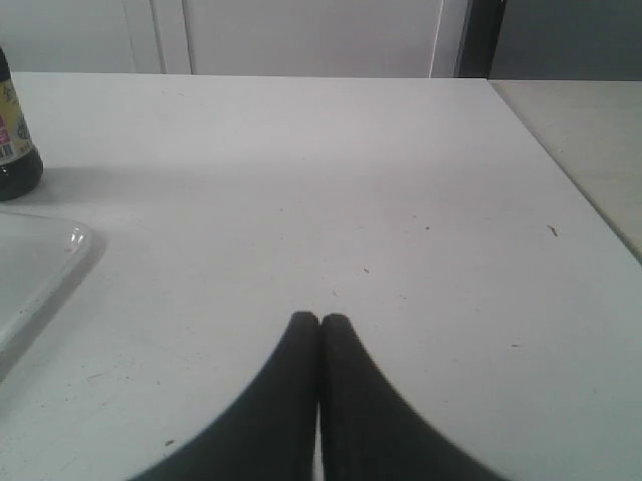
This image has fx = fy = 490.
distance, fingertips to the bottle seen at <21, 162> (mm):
409
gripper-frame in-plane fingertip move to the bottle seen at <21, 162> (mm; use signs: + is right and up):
-252, -32
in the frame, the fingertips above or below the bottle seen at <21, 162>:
below
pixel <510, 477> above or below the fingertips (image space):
below
